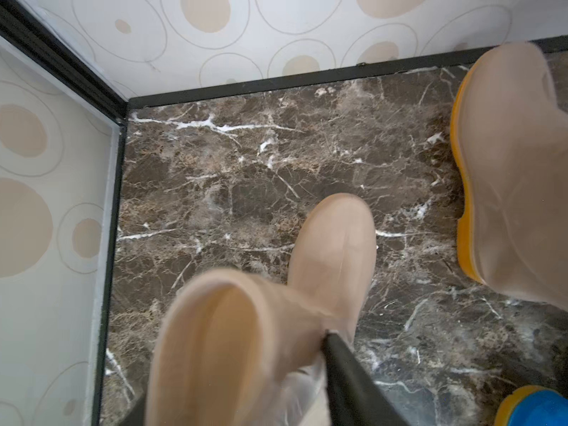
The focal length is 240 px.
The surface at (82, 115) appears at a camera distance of 34.6 centimetres.
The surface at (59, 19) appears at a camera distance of 26.2 centimetres.
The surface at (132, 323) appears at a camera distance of 30.5 centimetres.
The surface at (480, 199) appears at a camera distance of 27.2 centimetres.
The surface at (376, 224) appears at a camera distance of 30.8 centimetres.
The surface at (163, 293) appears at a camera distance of 30.9 centimetres.
